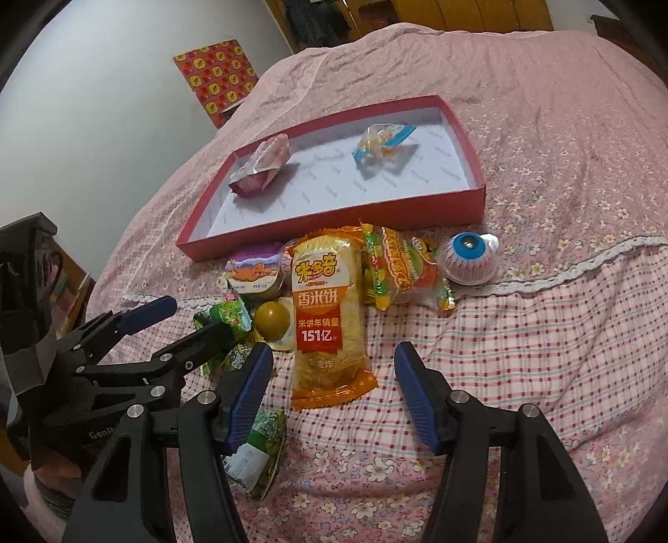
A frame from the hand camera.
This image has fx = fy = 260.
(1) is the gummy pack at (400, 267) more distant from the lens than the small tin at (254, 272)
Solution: nope
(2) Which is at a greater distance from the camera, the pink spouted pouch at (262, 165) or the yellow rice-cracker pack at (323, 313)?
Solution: Ranking the pink spouted pouch at (262, 165) and the yellow rice-cracker pack at (323, 313) by depth, the farther comes out as the pink spouted pouch.
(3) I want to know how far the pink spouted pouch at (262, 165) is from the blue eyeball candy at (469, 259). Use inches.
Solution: The distance separating the pink spouted pouch at (262, 165) and the blue eyeball candy at (469, 259) is roughly 8.2 in.
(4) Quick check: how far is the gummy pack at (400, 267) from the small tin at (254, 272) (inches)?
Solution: Straight-line distance, the gummy pack at (400, 267) to the small tin at (254, 272): 4.3 in.
